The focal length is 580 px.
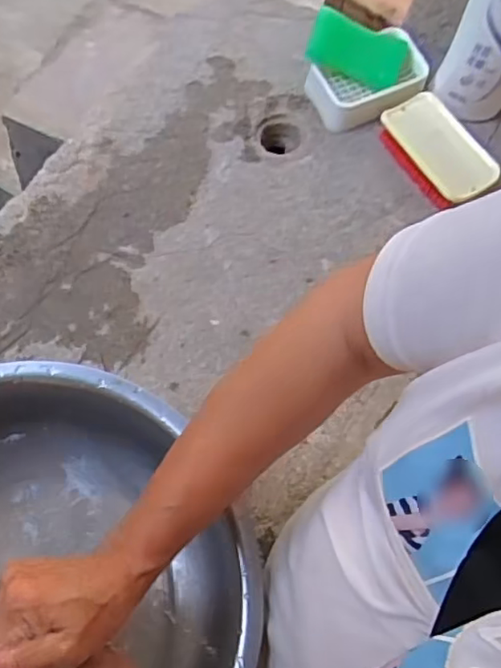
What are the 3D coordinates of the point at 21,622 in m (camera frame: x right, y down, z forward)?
(-0.129, 0.162, 0.283)

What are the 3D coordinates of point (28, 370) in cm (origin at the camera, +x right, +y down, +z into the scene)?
(-18.3, 3.2, 45.8)

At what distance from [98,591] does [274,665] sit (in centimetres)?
15.0

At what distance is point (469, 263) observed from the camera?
314 millimetres

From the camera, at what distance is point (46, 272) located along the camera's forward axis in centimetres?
63.9

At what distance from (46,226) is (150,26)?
0.42 meters

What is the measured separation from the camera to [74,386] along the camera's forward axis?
0.46m

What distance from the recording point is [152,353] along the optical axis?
0.61 meters

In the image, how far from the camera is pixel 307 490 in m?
0.56

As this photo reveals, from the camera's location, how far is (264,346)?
38.0 cm

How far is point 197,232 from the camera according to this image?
0.68 metres

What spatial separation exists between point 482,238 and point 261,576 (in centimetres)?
26.2

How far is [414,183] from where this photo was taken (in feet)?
2.41

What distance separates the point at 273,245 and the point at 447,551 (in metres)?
0.47

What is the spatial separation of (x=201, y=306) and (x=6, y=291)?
8.34 inches

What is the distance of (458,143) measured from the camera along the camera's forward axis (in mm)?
741

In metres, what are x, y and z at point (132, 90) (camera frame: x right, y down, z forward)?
(-0.149, -0.267, 0.761)
